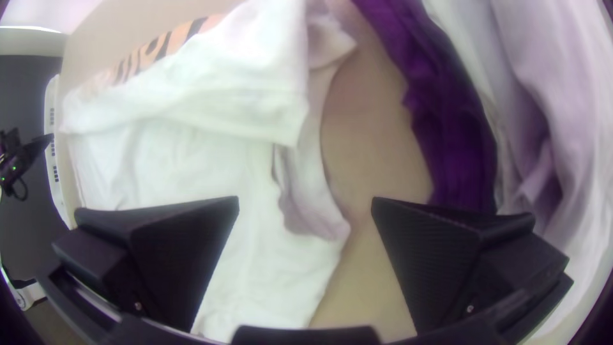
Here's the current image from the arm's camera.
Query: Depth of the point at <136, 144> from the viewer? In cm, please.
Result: approx. 22.3 centimetres
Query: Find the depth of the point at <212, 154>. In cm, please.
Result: approx. 19.8 centimetres
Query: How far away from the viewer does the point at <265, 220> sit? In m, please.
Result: approx. 0.195 metres
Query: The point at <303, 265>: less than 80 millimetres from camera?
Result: no
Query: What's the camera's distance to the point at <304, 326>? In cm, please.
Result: approx. 21.1 centimetres
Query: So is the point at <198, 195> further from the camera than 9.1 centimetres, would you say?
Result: yes
